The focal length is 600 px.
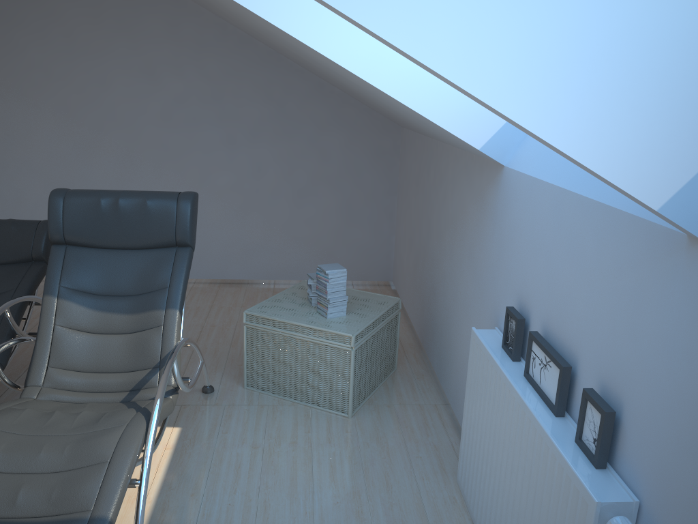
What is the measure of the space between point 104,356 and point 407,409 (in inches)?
67.2

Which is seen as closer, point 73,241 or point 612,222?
point 612,222

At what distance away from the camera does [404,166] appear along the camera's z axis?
5.27m

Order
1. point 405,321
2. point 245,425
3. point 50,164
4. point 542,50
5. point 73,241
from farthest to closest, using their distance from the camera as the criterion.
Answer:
1. point 50,164
2. point 405,321
3. point 245,425
4. point 73,241
5. point 542,50

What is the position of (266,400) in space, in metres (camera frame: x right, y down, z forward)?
(-0.49, 0.83, 3.61)

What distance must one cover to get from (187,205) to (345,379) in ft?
4.24

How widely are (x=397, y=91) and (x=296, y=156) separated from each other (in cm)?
299

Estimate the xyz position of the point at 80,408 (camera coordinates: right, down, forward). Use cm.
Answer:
(-116, 63, 262)

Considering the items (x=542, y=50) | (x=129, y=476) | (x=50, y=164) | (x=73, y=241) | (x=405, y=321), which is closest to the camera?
(x=542, y=50)

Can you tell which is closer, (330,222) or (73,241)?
(73,241)

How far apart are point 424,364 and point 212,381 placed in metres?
1.43

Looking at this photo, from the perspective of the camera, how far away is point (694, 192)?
1318 mm

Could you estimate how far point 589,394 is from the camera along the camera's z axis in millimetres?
1761

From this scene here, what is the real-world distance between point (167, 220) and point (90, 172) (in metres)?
2.68

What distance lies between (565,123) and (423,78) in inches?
54.8

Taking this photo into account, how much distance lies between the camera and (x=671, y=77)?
1.25 meters

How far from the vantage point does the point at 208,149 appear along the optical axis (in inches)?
212

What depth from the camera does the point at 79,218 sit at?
3090mm

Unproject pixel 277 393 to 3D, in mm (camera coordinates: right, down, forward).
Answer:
(-430, 793, 3652)

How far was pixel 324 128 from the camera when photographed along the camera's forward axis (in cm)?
541

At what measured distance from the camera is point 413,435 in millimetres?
3304

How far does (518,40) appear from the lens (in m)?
1.20
